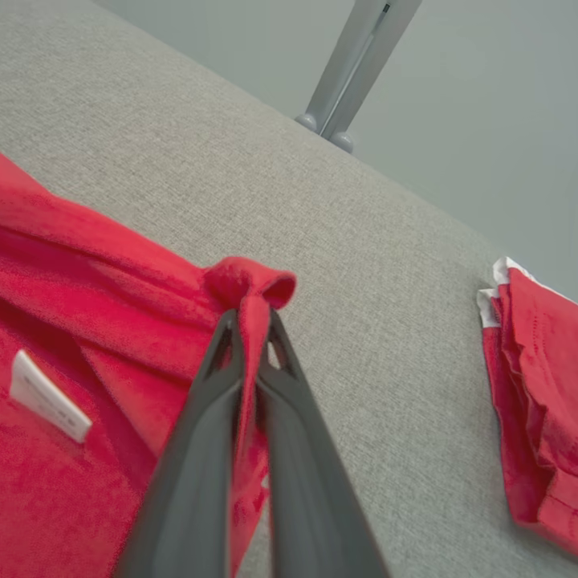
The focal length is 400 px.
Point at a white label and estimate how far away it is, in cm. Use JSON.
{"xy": [36, 392], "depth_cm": 12.9}
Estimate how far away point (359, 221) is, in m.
0.265
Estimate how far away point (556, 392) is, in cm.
18.5
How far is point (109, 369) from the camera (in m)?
0.135
